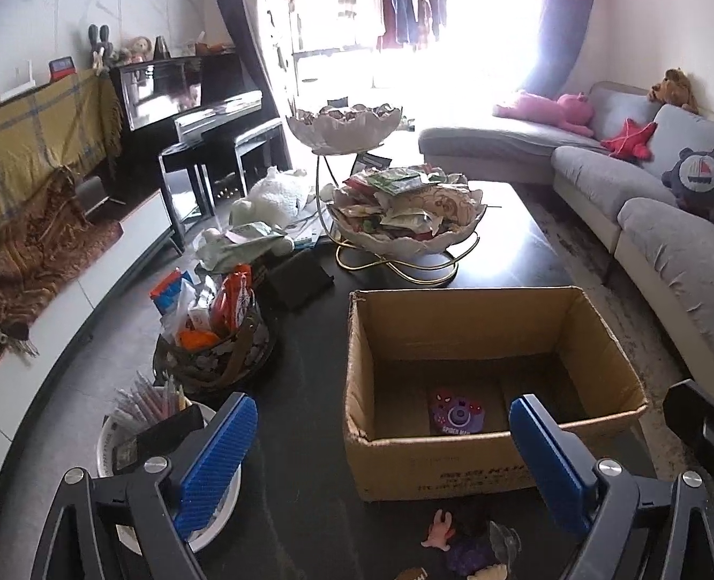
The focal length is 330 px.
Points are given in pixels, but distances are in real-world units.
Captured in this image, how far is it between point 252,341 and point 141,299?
1274mm

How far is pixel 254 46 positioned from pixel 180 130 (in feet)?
4.302

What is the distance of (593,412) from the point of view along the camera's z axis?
9.40 inches

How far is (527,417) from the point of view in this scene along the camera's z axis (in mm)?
89

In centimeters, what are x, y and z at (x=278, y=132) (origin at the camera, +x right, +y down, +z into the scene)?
(-62.1, -122.2, 232.1)

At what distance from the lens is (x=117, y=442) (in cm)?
28.7

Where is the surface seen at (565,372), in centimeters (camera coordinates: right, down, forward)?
(21.9, 8.5, 29.0)

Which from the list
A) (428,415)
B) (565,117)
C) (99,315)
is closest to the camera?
(428,415)

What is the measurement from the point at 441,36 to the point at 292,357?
3465 mm

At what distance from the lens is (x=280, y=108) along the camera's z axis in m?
2.290

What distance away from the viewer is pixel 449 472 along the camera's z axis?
0.689ft

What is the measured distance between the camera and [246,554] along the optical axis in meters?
0.240

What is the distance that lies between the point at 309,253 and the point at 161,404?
365 millimetres

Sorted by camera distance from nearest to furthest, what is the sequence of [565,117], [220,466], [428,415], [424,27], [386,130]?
[220,466], [428,415], [386,130], [565,117], [424,27]

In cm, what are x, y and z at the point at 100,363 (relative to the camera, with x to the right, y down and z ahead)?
(-106.3, 28.1, 103.5)

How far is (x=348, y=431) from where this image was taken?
0.636 feet

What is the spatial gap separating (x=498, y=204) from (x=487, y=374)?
1.971 ft

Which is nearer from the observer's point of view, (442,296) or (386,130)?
(442,296)

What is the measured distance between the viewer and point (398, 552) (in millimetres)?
236

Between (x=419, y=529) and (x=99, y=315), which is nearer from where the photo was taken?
(x=419, y=529)

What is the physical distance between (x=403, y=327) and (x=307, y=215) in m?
0.490

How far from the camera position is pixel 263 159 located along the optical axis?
236.7cm

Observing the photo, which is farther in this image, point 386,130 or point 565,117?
point 565,117
